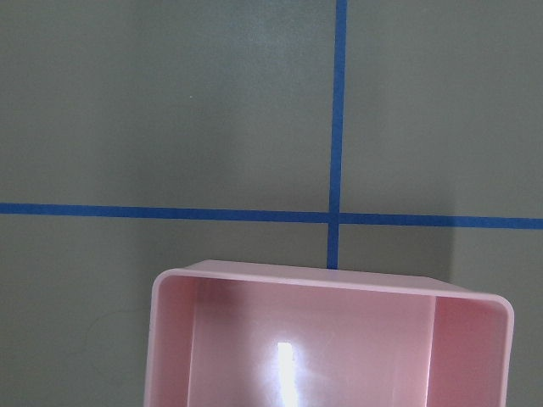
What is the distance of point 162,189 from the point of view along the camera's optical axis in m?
0.37

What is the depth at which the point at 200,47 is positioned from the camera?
14.45 inches

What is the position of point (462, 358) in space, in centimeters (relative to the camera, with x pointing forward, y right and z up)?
(31.6, 15.3, -12.6)

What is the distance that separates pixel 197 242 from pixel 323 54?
21.2 centimetres

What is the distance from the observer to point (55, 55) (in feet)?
1.21

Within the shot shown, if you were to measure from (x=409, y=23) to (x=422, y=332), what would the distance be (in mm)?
288

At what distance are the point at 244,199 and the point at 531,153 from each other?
27.0 cm

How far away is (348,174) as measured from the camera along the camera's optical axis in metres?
0.37

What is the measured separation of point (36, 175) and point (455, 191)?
1.293 feet

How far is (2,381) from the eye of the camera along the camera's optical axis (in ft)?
1.23

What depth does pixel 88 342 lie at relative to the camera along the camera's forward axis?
374 millimetres

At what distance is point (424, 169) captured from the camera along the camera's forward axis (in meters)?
0.37

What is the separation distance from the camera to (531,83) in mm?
363

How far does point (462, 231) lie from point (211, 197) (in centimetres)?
23.7

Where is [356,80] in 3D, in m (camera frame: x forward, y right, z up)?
(0.365, 0.078, 0.114)

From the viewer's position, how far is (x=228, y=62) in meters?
0.37

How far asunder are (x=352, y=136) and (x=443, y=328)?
0.19 metres

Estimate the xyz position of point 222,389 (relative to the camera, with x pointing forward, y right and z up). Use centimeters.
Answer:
(36.9, -4.7, -17.7)
